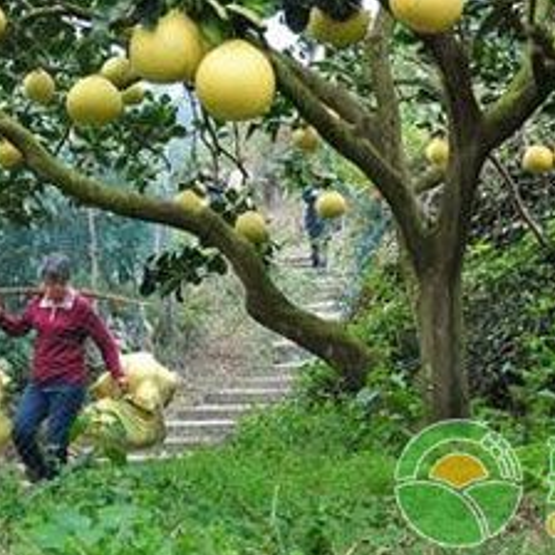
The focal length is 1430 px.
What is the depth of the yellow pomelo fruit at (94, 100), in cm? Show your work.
Edge pixels: (65, 100), (123, 100)
Physical size ≈ 14.6 cm
Apparent size = 123 - 65 = 58 px
Depth = focal length * physical size / apparent size = 1430 * 14.6 / 58 = 360.0 cm
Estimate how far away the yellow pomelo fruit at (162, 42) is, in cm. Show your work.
Edge pixels: (128, 47), (206, 47)
Physical size ≈ 11.7 cm
Apparent size = 206 - 128 = 78 px
Depth = focal length * physical size / apparent size = 1430 * 11.7 / 78 = 214.5 cm
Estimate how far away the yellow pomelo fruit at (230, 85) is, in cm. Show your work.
Edge pixels: (193, 81), (276, 82)
Physical size ≈ 12.0 cm
Apparent size = sqrt((276 - 193)^2 + (82 - 81)^2) = 83 px
Depth = focal length * physical size / apparent size = 1430 * 12.0 / 83 = 206.7 cm
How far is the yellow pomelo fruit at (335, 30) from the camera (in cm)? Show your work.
Edge pixels: (306, 29), (370, 27)
Physical size ≈ 12.5 cm
Apparent size = sqrt((370 - 306)^2 + (29 - 27)^2) = 64 px
Depth = focal length * physical size / apparent size = 1430 * 12.5 / 64 = 279.3 cm
